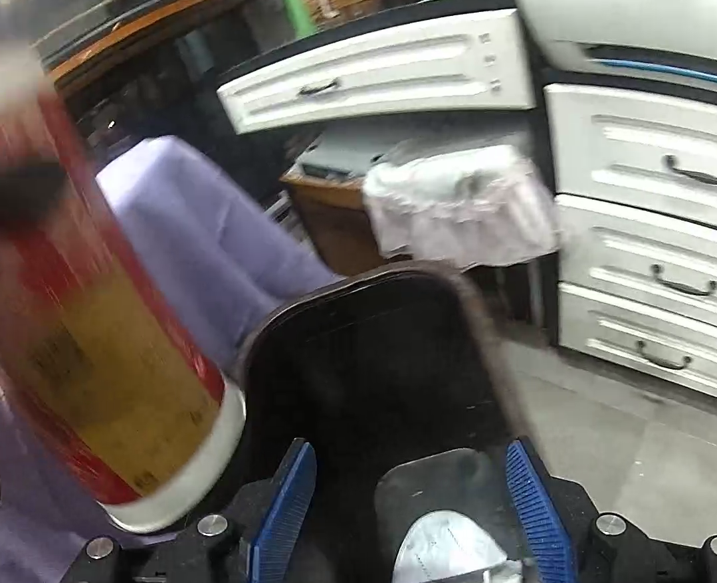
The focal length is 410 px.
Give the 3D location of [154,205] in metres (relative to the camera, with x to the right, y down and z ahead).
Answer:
(-0.159, -0.070, 0.286)

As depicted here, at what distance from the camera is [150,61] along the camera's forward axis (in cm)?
167.3

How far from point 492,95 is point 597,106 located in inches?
5.94

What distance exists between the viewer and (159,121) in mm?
1545

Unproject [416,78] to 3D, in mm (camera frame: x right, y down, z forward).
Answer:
(80, -334, 573)

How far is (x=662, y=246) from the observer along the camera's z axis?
0.462 metres

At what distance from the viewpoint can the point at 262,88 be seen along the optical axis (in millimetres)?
816

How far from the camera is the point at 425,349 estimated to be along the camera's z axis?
1.282 feet

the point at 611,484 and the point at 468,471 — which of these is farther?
the point at 611,484

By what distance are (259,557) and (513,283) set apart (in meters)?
0.866

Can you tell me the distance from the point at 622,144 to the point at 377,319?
39.1cm

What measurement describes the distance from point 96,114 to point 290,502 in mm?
3021

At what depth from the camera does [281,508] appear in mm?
85

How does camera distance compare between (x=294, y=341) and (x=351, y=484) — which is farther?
(x=351, y=484)

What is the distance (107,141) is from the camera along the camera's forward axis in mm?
2193

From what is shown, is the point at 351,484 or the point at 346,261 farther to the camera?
the point at 346,261

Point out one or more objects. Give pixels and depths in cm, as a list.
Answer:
- open black trash bin (383, 364): 41.5 cm

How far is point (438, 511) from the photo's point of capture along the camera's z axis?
44.9cm
